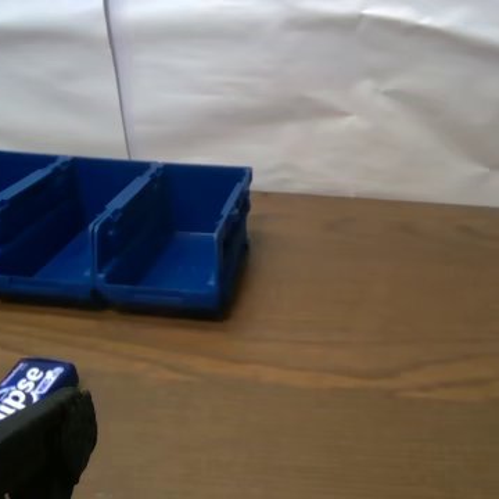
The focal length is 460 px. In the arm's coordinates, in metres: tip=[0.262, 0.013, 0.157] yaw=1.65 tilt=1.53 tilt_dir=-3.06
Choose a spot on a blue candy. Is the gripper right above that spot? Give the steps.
Blue candy: pixel (14, 395)
Spot straight below the gripper: below the picture
Offset right in the picture ≈ -0.175 m
Offset up in the picture ≈ 0.116 m
Picture right, in the arm's axes = (cos(yaw), sin(yaw)) = (cos(1.65), sin(1.65)) = (-0.079, 0.997)
Picture up, in the arm's axes = (-sin(yaw), cos(yaw)) = (-0.997, -0.079)
Move = offset right × picture right + offset up × picture up = -0.175 × (-0.079, 0.997) + 0.116 × (-0.997, -0.079) = (-0.102, -0.184) m
Goal = tip + move = (0.262, 0.013) + (-0.102, -0.184) = (0.160, -0.171) m
Distance to move = √((-0.102)² + (-0.184)²) = 0.210 m
Lined up (within 0.02 m)? 0.210 ≥ 0.02, so no
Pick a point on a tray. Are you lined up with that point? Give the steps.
Tray: pixel (180, 228)
Spot straight below the gripper: below the picture
Offset right in the picture ≈ -0.144 m
Offset up in the picture ≈ 0.372 m
Picture right, in the arm's axes = (cos(yaw), sin(yaw)) = (cos(1.65), sin(1.65)) = (-0.079, 0.997)
Picture up, in the arm's axes = (-sin(yaw), cos(yaw)) = (-0.997, -0.079)
Move = offset right × picture right + offset up × picture up = -0.144 × (-0.079, 0.997) + 0.372 × (-0.997, -0.079) = (-0.360, -0.173) m
Goal = tip + move = (0.262, 0.013) + (-0.360, -0.173) = (-0.098, -0.160) m
Distance to move = √((-0.360)² + (-0.173)²) = 0.399 m
Lined up (within 0.02 m)? 0.399 ≥ 0.02, so no
